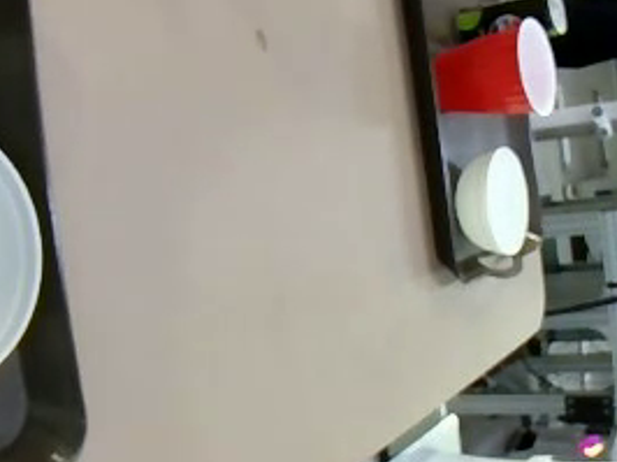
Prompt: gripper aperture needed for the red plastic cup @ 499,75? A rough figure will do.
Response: About 79 mm.

